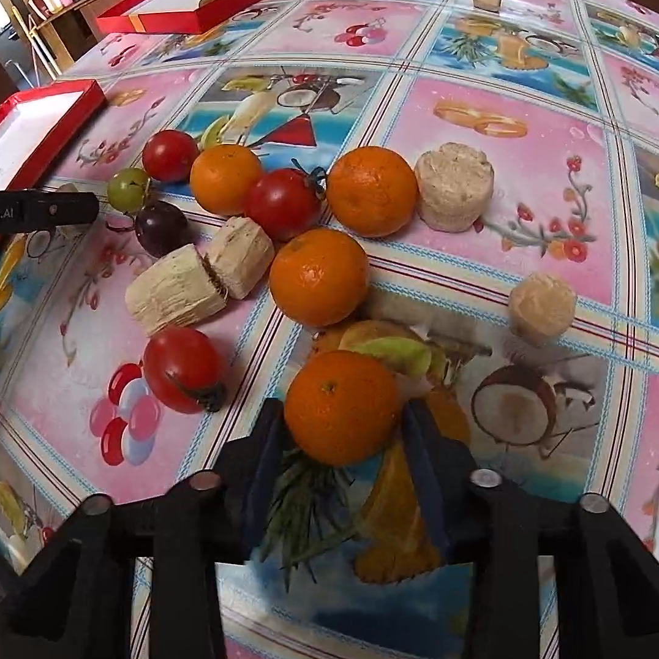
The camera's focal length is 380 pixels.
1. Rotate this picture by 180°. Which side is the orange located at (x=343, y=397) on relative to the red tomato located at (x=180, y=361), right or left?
Left
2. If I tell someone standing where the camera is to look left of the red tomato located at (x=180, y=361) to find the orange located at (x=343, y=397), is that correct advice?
No
